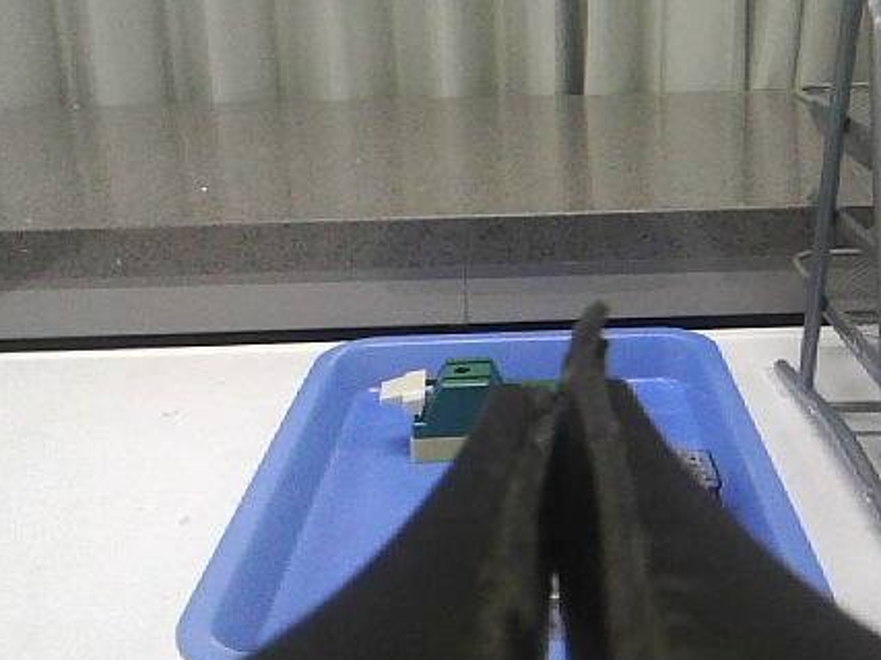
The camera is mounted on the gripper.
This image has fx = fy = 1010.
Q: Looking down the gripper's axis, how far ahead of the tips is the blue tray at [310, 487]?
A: around 35.2 cm
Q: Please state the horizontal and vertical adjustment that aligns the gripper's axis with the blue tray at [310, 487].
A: 12.3 cm to the left / 24.4 cm down
